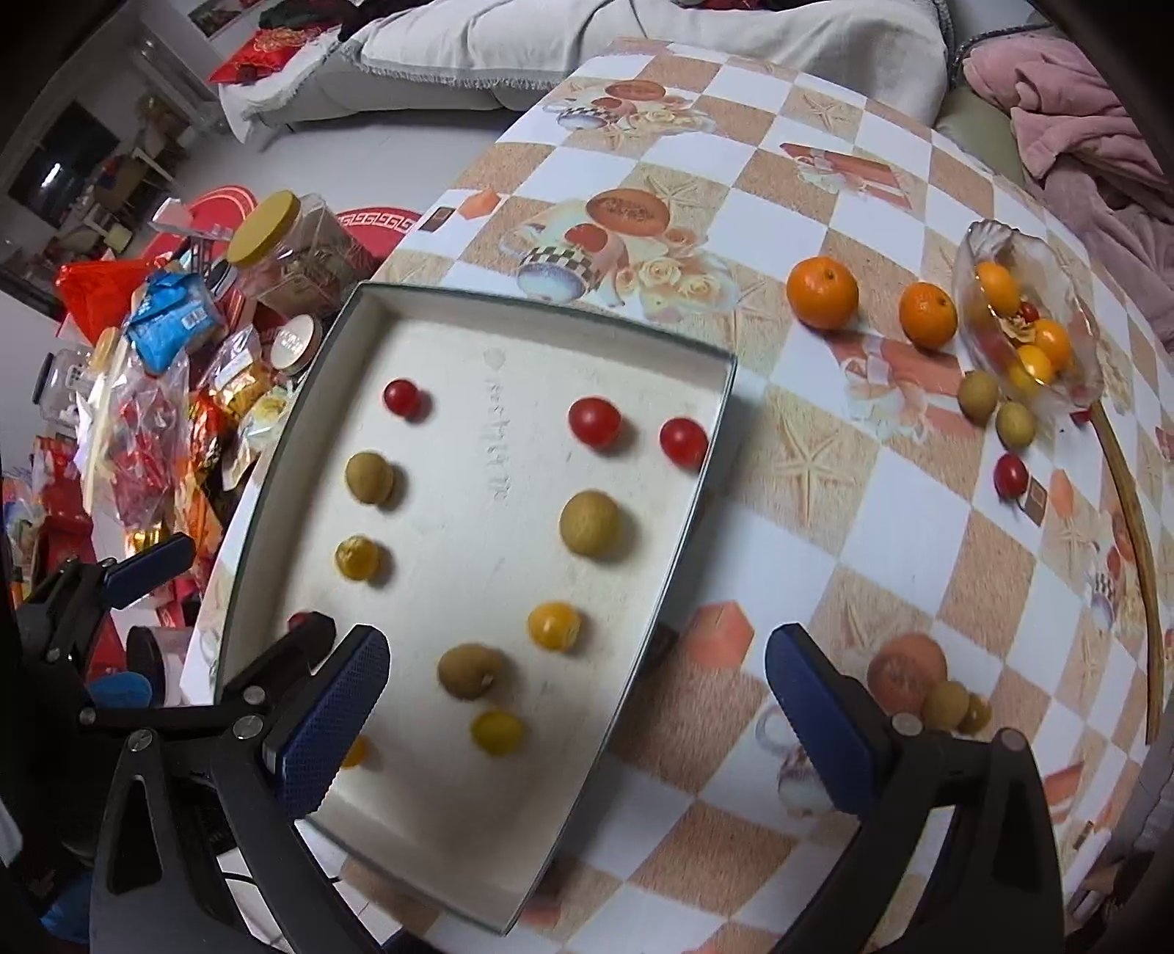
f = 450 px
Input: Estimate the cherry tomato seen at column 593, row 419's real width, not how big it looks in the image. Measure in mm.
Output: about 24 mm
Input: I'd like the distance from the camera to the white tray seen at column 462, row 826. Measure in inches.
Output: about 7.2 in
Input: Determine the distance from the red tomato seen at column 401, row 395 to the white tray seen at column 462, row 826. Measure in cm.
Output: about 22.4 cm
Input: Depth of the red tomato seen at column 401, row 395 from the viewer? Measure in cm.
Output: about 21.3 cm
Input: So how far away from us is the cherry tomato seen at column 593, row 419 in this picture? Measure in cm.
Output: about 19.0 cm
